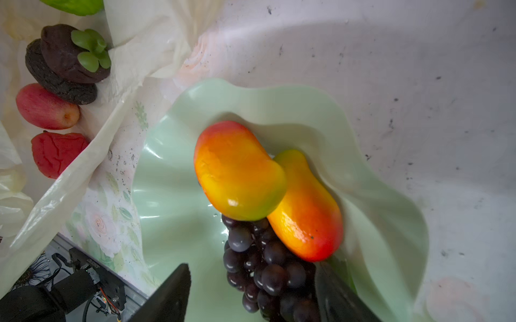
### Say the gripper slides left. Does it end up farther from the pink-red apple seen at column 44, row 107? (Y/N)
N.

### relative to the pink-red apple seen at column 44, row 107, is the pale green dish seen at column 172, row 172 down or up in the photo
Down.

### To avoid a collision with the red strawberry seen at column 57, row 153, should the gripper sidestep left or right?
Right.

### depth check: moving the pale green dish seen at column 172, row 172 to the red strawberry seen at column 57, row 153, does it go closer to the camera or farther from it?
Farther.

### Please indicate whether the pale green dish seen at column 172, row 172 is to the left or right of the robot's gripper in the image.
Left.

